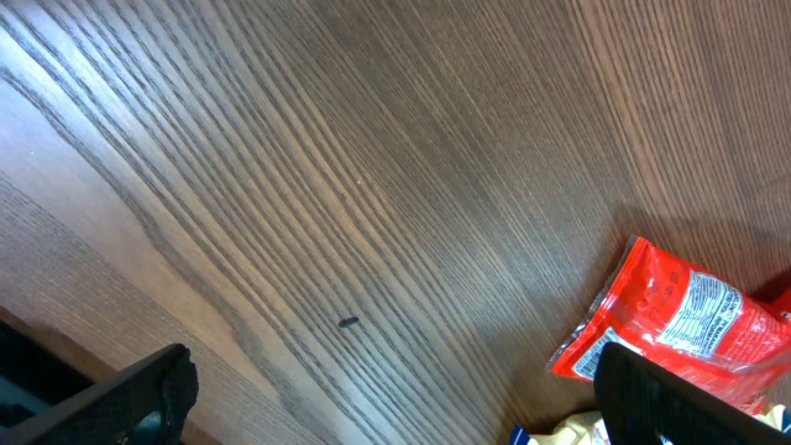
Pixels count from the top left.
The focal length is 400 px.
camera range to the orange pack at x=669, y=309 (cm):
23.8
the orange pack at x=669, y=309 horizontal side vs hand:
right
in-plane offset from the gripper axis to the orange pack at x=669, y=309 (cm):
right by 16.4; down by 7.9
